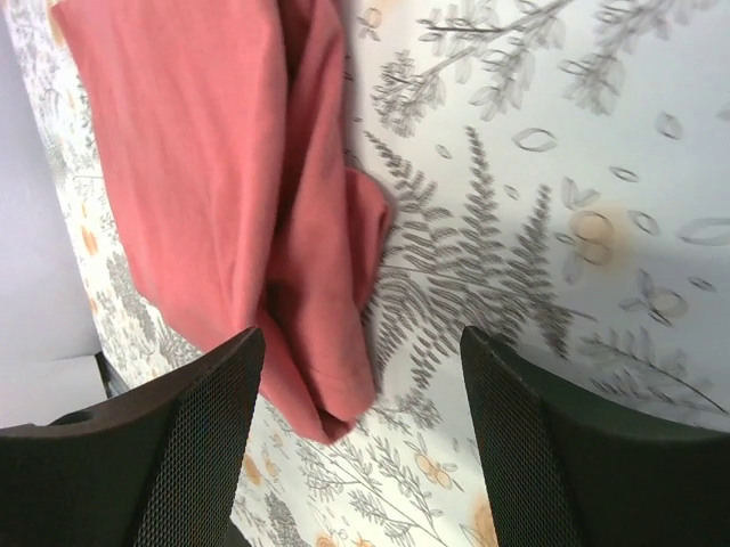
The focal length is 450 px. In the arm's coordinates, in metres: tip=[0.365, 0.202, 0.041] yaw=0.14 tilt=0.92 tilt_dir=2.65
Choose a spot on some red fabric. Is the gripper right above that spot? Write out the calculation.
Red fabric: at (246, 225)
Where the gripper would land: (416, 311)
Error right in the picture ≈ -0.057 m
Error up in the picture ≈ 0.028 m
Picture right, in the arm's axes = (cos(yaw), sin(yaw)) = (cos(0.14), sin(0.14)) = (0.990, 0.140)
Picture up, in the arm's axes = (-sin(yaw), cos(yaw)) = (-0.140, 0.990)
Move = error right * picture right + error up * picture up = -0.057 * (0.990, 0.140) + 0.028 * (-0.140, 0.990) = (-0.060, 0.020) m
New position = tip + move = (0.365, 0.202) + (-0.060, 0.020) = (0.305, 0.222) m
Distance to move = sqrt((-0.060)^2 + 0.020^2) = 0.063 m
Lined up (within 0.02 m)? 0.063 >= 0.02, so no
